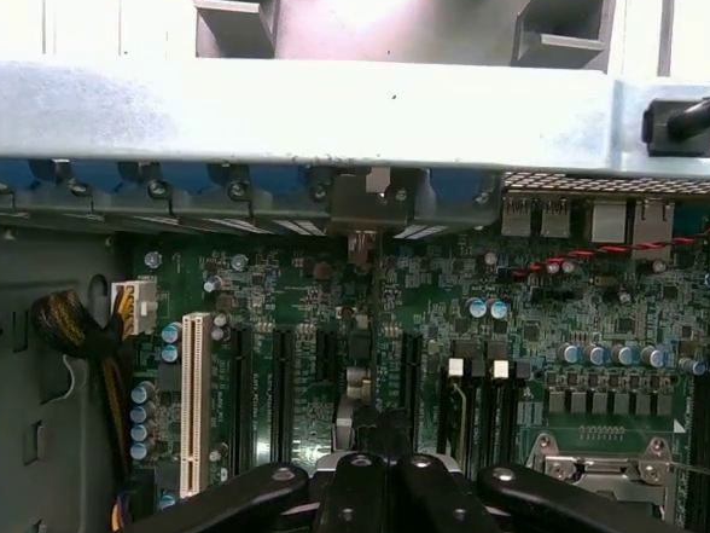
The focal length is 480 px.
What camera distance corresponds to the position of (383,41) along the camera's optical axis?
0.794 feet

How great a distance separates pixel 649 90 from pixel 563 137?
0.055 feet

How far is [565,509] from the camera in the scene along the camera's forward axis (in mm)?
86

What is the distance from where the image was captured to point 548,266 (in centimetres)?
21.6

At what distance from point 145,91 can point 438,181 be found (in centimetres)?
6.2

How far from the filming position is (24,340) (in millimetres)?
166

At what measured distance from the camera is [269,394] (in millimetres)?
229

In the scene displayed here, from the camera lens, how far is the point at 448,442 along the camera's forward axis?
221 millimetres

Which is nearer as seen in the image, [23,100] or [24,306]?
[23,100]

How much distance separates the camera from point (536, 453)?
228mm

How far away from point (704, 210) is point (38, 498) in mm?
305

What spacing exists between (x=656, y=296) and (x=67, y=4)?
328 mm

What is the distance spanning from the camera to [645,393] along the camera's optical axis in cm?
22.8

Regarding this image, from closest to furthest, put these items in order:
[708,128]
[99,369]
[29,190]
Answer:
[708,128] → [29,190] → [99,369]

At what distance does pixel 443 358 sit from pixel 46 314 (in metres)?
0.166

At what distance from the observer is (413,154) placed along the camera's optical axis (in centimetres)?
7.8

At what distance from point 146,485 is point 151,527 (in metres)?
0.166

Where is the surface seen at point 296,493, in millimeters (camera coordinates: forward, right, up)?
(94, -12, -46)

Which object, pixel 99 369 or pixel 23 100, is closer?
pixel 23 100

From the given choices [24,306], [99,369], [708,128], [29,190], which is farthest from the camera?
[99,369]

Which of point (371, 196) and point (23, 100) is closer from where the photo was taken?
point (23, 100)

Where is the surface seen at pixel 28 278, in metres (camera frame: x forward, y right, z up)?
(0.167, -0.116, -0.004)

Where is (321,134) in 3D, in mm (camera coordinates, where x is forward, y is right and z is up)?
(78, -5, 21)
